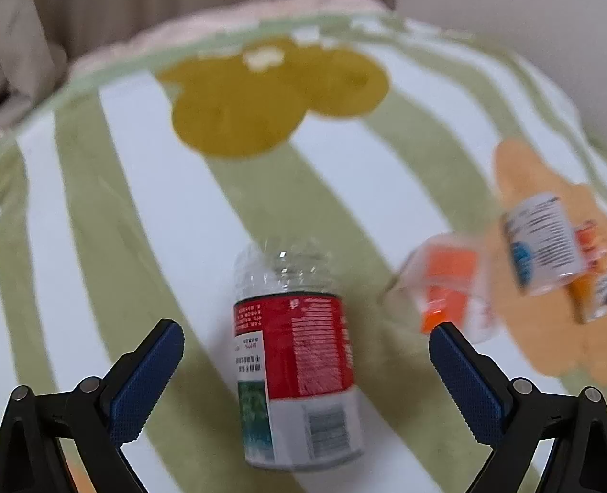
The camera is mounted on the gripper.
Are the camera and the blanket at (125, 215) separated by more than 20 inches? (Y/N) N
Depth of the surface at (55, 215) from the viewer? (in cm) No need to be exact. 22
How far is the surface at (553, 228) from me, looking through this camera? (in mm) 177
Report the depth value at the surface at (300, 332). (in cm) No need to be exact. 14
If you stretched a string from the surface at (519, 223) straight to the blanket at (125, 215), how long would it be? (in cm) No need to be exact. 34
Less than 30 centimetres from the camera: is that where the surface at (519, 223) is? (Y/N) Y
